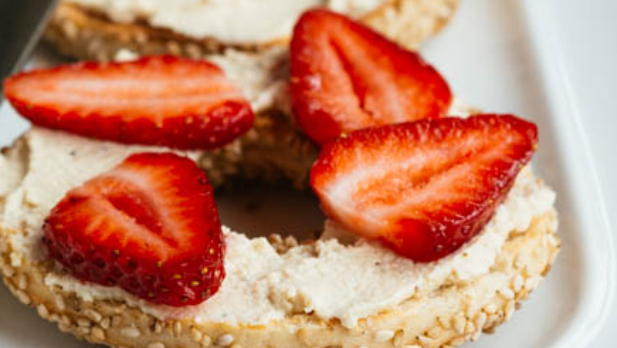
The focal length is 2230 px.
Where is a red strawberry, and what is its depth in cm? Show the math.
Pixel: (135, 101)
Opposite edges: (4, 90), (251, 110)
Size in the image = sqrt((251 - 4)^2 + (110 - 90)^2) = 248 px
Real size ≈ 4.9 cm
Distance = focal length * real size / size in the image = 2230 * 4.9 / 248 = 44.1 cm
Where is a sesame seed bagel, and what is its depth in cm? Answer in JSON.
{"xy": [273, 325], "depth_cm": 40.5}
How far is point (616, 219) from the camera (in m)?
0.446
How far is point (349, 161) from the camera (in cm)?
42.0
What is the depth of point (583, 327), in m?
0.420
